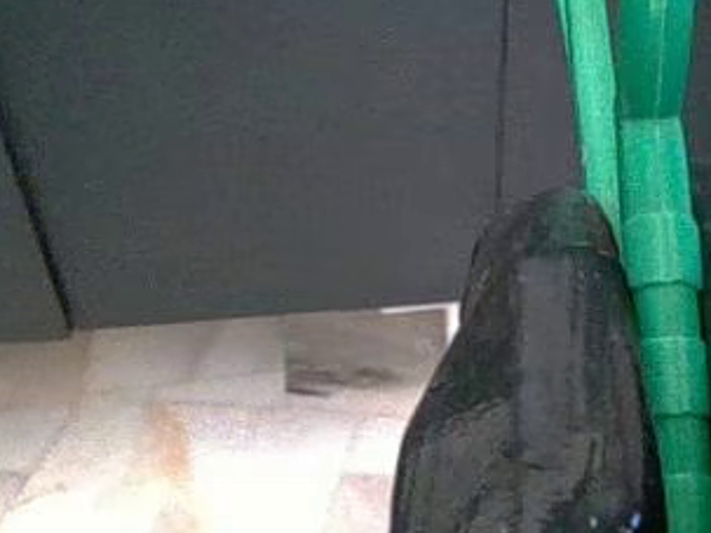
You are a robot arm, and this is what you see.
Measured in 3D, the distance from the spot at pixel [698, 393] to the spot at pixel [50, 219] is 78cm.
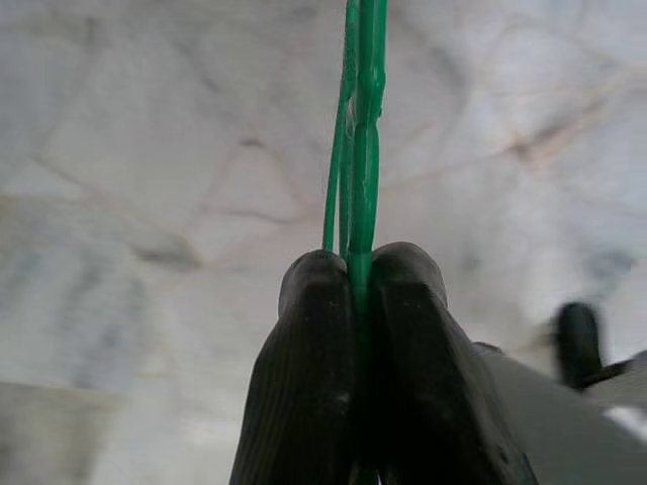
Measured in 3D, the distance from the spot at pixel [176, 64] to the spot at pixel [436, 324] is 86cm.
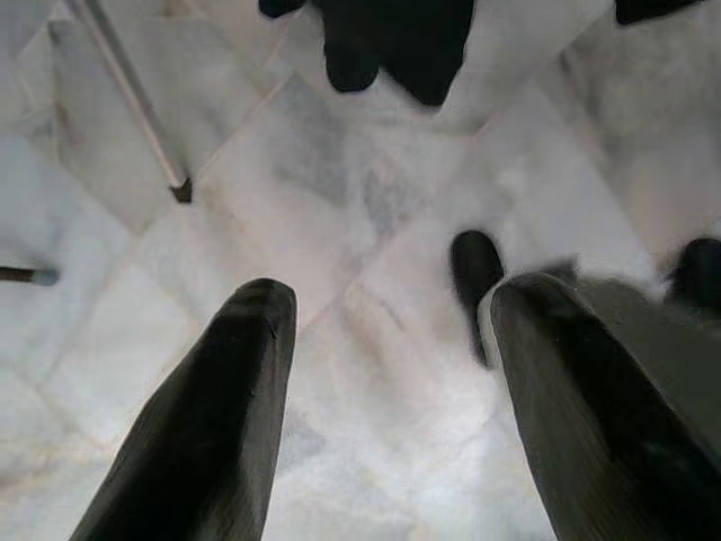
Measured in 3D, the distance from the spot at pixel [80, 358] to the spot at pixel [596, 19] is 89cm.
